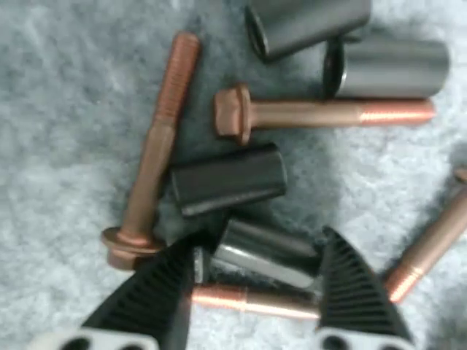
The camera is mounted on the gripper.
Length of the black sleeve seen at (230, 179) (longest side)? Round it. Approx. 3 cm.
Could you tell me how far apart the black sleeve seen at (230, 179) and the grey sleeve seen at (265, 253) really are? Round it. Approx. 3 cm.
